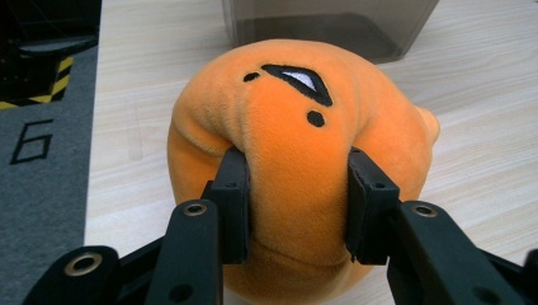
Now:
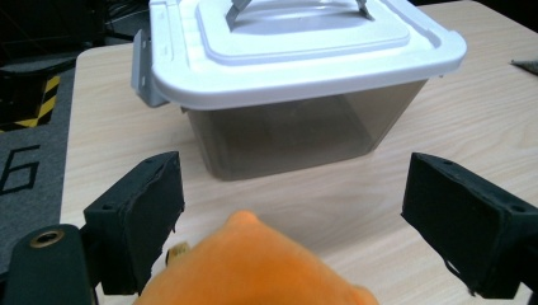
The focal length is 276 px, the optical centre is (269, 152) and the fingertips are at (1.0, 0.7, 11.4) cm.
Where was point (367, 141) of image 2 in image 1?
[394, 48]
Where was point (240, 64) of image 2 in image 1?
out of view
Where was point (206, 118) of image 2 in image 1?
out of view
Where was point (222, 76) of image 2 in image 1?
out of view
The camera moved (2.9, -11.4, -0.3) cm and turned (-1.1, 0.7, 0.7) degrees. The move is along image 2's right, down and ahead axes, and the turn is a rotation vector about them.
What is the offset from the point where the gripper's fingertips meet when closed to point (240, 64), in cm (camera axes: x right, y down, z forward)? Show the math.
Same point in image 1: out of view, so can't triangulate
Depth by eye ≈ 18.5 cm
Right of the camera = (x − centre x) × depth / focal length = (240 − 269) × 18.5 / 276 = -1.9 cm
Down from the camera = (y − centre y) × depth / focal length = (64 − 152) × 18.5 / 276 = -5.9 cm
From the fingertips = (right, down, depth) − fingertips = (-1.9, -5.9, 18.5) − (1.0, 0.7, 11.4) = (-2.9, -6.6, 7.1) cm
Is that point where the fingertips would close? no
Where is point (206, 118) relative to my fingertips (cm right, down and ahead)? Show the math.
Same point in image 1: out of view, so can't triangulate
Depth by eye ≈ 20.1 cm
Right of the camera = (x − centre x) × depth / focal length = (206 − 269) × 20.1 / 276 = -4.6 cm
Down from the camera = (y − centre y) × depth / focal length = (118 − 152) × 20.1 / 276 = -2.5 cm
From the fingertips = (right, down, depth) − fingertips = (-4.6, -2.5, 20.1) − (1.0, 0.7, 11.4) = (-5.6, -3.2, 8.7) cm
Is that point where the fingertips would close? no
